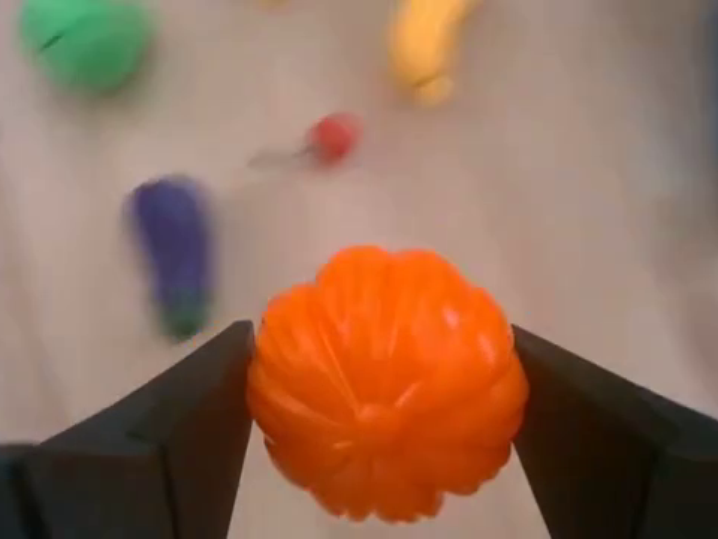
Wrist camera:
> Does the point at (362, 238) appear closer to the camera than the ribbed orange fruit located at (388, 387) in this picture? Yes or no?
no
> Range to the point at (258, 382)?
8.0 centimetres
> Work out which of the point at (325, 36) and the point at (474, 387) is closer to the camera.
the point at (474, 387)
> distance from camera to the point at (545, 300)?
28.5 centimetres
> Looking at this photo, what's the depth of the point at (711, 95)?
34.5 centimetres
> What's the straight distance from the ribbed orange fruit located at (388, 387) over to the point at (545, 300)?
23.3 centimetres
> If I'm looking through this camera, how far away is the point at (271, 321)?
8.5 centimetres
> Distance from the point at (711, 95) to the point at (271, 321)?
39.0 centimetres
